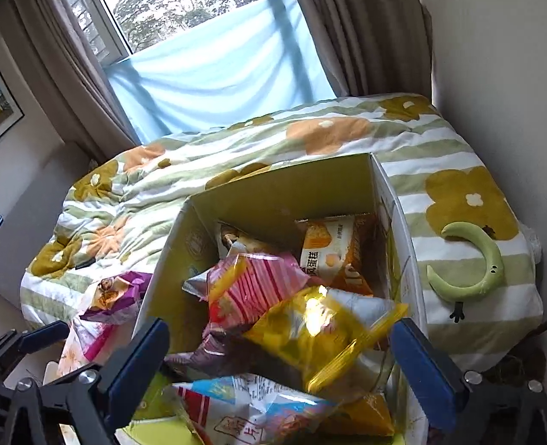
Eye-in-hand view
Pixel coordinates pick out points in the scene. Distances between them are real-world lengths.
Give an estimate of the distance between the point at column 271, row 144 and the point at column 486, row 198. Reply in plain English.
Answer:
Straight-line distance, the point at column 271, row 144 to the point at column 486, row 198: 74.1 cm.
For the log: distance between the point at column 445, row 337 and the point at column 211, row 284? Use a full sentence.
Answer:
As the crow flies, the point at column 445, row 337 to the point at column 211, row 284 is 45.3 cm.
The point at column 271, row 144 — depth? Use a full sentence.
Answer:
The point at column 271, row 144 appears at a camera distance of 95.4 cm.
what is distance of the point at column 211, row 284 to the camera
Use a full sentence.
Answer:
In camera coordinates, the point at column 211, row 284 has a depth of 24.5 cm.
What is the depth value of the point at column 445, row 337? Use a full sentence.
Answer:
The distance from the camera to the point at column 445, row 337 is 39.7 cm.
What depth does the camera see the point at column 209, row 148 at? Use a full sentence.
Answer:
In camera coordinates, the point at column 209, row 148 has a depth of 111.8 cm.
